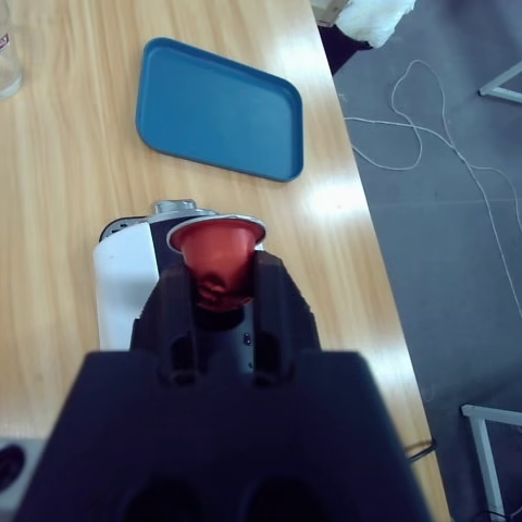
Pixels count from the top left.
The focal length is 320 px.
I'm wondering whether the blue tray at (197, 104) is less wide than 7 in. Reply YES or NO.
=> NO
